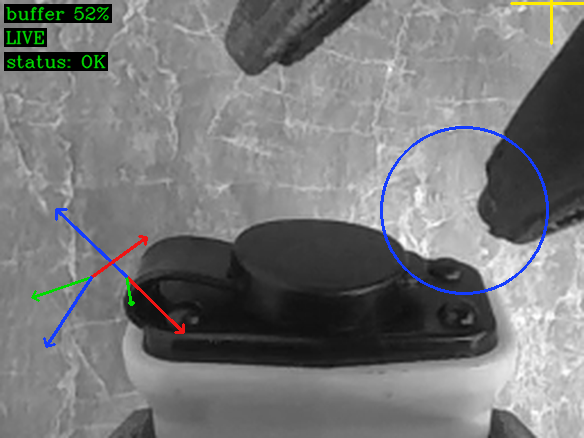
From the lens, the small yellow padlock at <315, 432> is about 0.121 m away.
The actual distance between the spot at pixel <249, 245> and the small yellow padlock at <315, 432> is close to 0.025 m.
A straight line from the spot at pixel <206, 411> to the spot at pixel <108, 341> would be 0.118 m long.
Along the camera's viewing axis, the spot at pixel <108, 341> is 0.234 m out.
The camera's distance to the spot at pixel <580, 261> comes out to 0.263 m.
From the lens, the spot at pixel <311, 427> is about 0.121 m away.
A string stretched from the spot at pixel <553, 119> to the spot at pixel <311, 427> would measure 0.048 m.
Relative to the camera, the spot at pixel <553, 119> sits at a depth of 0.118 m.
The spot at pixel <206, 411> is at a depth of 0.121 m.
